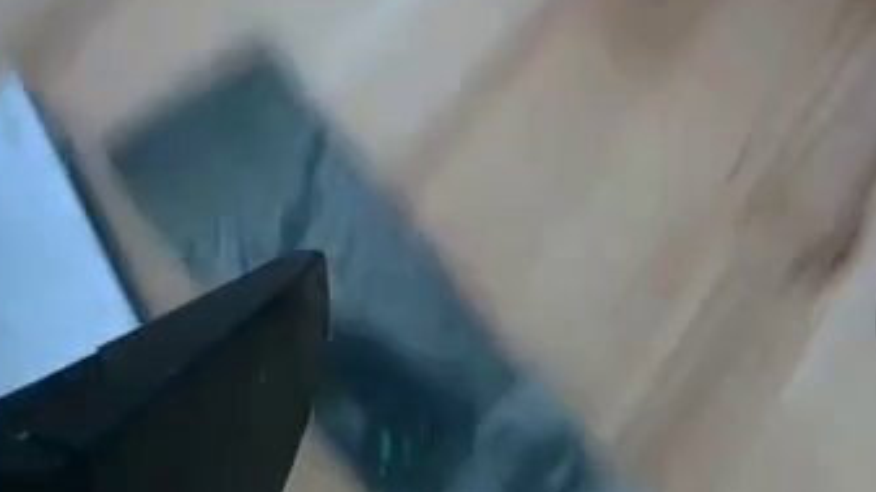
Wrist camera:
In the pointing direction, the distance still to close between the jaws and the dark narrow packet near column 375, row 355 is 134 millimeters.
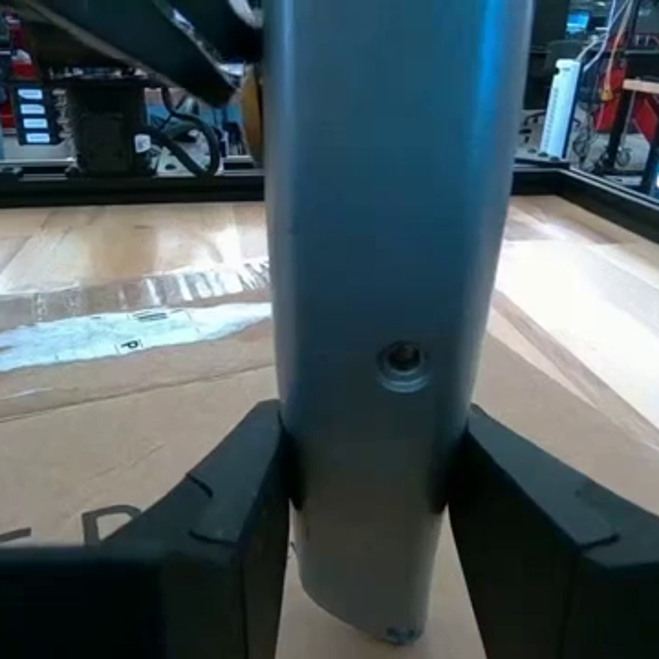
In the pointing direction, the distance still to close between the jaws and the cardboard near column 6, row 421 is 83 millimeters.
